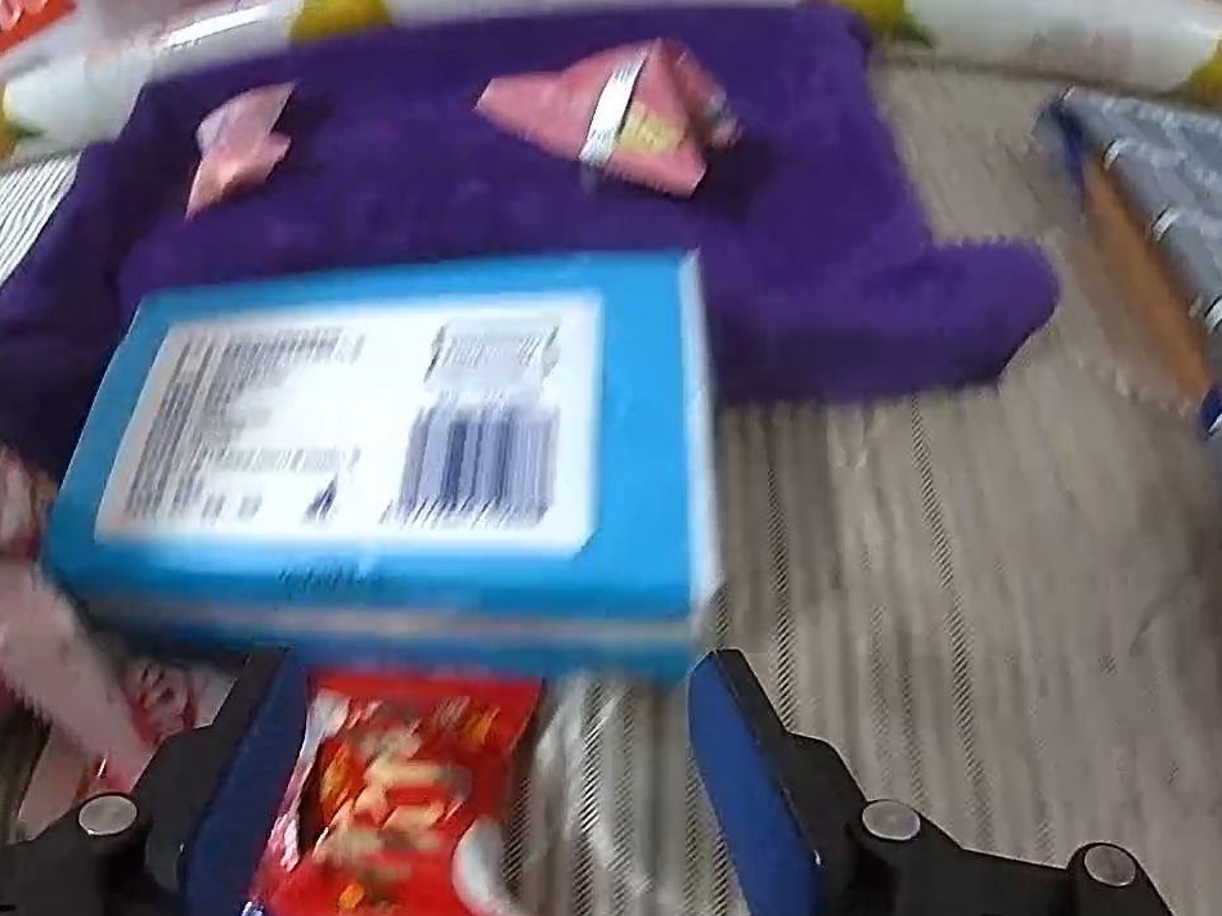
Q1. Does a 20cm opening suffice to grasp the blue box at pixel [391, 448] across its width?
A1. yep

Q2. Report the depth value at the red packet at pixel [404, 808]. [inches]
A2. roughly 6.2in

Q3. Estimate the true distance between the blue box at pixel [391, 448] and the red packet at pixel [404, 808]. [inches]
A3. roughly 3.1in

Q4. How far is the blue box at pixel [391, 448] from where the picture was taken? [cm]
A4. roughly 16.5cm

